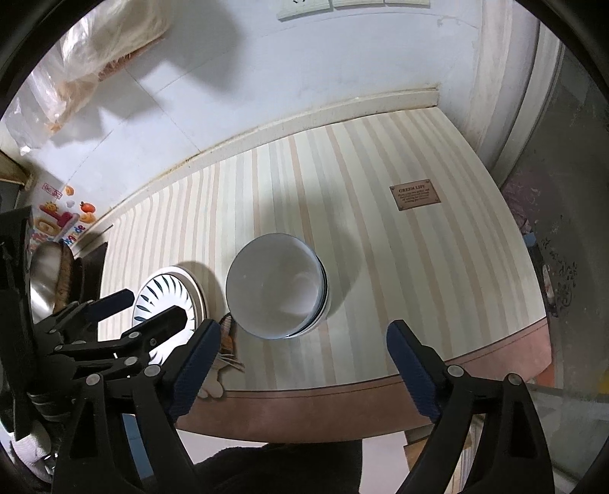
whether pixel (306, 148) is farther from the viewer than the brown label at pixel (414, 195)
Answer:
yes
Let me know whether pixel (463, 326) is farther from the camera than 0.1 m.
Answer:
yes
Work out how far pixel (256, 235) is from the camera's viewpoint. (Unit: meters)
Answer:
about 0.390 m
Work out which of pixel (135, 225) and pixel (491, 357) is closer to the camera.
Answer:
pixel (491, 357)
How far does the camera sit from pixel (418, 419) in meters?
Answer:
about 0.227 m
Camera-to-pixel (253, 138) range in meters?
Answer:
about 0.444 m
